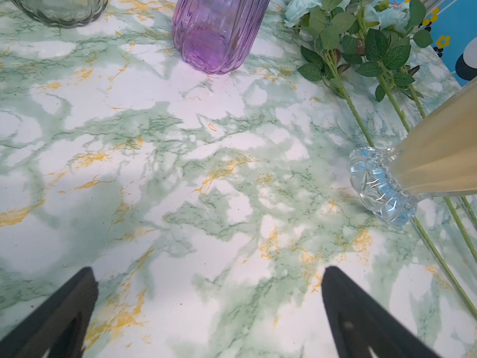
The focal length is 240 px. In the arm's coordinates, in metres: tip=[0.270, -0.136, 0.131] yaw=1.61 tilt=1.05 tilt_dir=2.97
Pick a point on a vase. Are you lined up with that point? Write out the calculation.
Vase: pixel (464, 134)
Spot straight below the gripper: (154, 290)
Error right in the image ~ 0.210 m
Error up in the image ~ 0.096 m
Image right, in the arm's axes = (cos(yaw), sin(yaw)) = (cos(1.61), sin(1.61)) = (-0.039, 0.999)
Image up, in the arm's axes = (-sin(yaw), cos(yaw)) = (-0.999, -0.039)
Move = error right * image right + error up * image up = 0.210 * (-0.039, 0.999) + 0.096 * (-0.999, -0.039) = (-0.104, 0.206) m
Target = tip + move = (0.270, -0.136) + (-0.104, 0.206) = (0.166, 0.070) m
Distance to move = sqrt((-0.104)**2 + 0.206**2) = 0.231 m
Lined up (within 0.02 m)? 0.231 >= 0.02, so no
